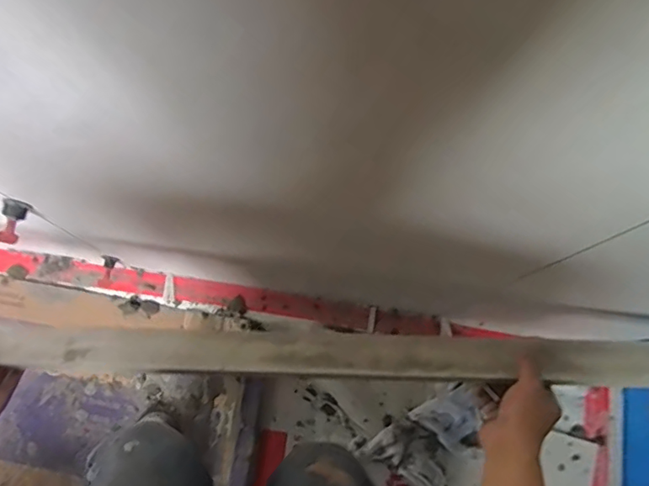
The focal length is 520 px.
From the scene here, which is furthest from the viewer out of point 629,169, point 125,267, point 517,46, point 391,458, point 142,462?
point 125,267

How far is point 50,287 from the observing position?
99.6 centimetres

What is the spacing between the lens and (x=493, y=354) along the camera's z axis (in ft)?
2.110

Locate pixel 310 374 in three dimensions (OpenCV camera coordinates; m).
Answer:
(-0.018, 0.159, 0.630)

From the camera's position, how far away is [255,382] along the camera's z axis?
36.15 inches

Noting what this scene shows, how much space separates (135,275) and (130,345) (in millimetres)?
398

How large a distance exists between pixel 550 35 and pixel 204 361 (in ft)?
1.753

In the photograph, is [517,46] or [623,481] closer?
[517,46]

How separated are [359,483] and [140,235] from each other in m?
0.428

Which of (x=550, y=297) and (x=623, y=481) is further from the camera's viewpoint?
(x=623, y=481)

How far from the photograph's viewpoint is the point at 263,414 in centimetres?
92.9

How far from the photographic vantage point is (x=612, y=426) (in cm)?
98.6

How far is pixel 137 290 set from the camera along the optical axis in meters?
1.009

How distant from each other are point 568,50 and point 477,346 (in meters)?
0.483

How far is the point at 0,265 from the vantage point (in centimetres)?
100.7

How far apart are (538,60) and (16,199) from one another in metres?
0.594

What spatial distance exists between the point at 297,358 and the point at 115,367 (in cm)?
22.4

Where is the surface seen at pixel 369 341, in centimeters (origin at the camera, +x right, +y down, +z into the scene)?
(5.5, 12.3, 65.6)

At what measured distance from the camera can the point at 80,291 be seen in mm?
992

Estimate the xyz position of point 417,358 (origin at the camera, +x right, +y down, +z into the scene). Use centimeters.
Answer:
(11.3, 14.1, 64.5)

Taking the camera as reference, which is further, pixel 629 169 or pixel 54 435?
pixel 54 435

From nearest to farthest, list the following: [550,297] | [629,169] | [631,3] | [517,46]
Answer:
[631,3], [517,46], [629,169], [550,297]

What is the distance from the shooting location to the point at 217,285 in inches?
39.81
